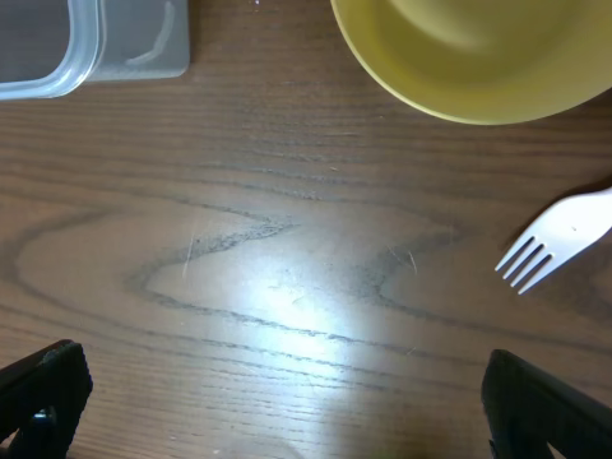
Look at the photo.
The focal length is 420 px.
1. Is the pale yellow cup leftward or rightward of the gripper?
right
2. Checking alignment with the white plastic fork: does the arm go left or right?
right
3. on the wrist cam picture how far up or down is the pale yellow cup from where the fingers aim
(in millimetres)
63 up
